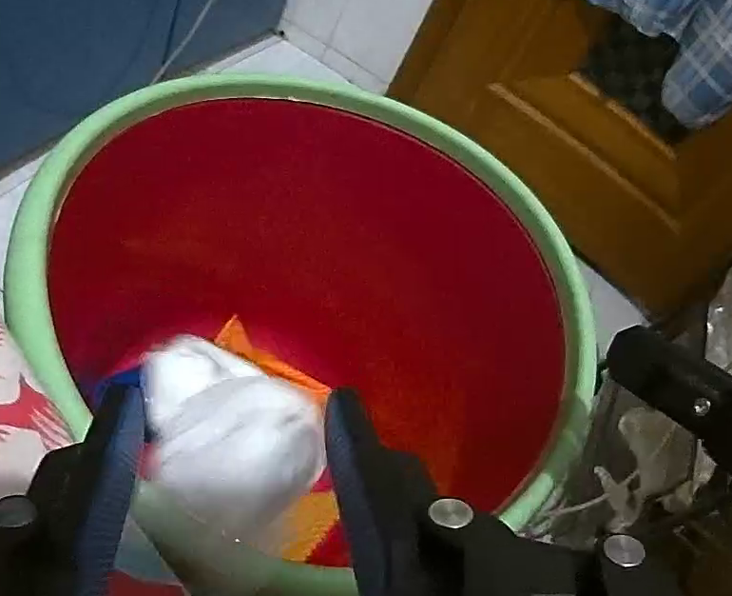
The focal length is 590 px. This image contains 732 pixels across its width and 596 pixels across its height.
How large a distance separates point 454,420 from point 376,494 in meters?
0.25

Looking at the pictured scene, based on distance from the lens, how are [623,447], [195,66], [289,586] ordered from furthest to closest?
1. [195,66]
2. [623,447]
3. [289,586]

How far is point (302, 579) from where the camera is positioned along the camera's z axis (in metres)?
0.16

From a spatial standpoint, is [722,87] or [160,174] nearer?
[160,174]

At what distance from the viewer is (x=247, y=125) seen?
28.5 centimetres

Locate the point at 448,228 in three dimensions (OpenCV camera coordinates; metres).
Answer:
(0.046, -0.037, 0.323)

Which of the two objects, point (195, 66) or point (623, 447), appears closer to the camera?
point (623, 447)

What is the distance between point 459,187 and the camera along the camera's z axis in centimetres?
30.7

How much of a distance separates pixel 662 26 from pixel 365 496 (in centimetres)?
93.5

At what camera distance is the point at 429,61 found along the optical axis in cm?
106.9

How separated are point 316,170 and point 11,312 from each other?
0.20 m

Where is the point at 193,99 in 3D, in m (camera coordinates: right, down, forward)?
(-0.079, -0.093, 0.256)

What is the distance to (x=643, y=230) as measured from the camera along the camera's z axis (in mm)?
1094

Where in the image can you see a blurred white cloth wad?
(227,435)

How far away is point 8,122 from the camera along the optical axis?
2.179ft

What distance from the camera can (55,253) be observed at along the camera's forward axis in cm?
19.2

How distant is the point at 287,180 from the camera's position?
32.2 cm

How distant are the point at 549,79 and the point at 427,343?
81.4 cm
